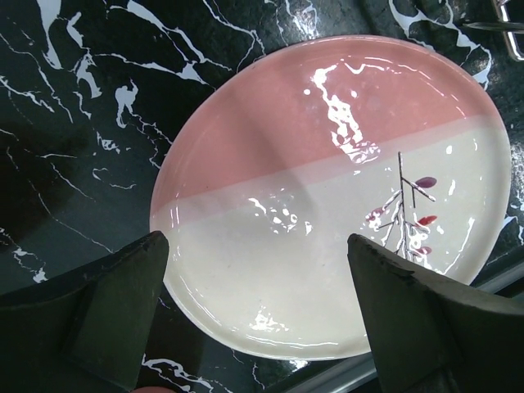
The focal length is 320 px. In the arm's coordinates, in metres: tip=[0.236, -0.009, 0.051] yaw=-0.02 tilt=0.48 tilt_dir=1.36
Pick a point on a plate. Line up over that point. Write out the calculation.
Plate: at (339, 137)
Spot straight below the gripper: (253, 209)
Error right in the picture: about 0.045 m
Error up in the picture: about 0.041 m
Picture right, in the arm's axes = (cos(yaw), sin(yaw)) = (cos(-0.02), sin(-0.02)) = (1.000, -0.020)
Picture up, in the arm's axes = (-sin(yaw), cos(yaw)) = (0.020, 1.000)
Move = error right * picture right + error up * picture up = 0.045 * (1.000, -0.020) + 0.041 * (0.020, 1.000) = (0.046, 0.040) m
Goal = tip + move = (0.236, -0.009) + (0.046, 0.040) = (0.282, 0.031) m
Distance to move = sqrt(0.046^2 + 0.040^2) = 0.061 m
Already lined up (within 0.02 m)? 0.061 >= 0.02, so no
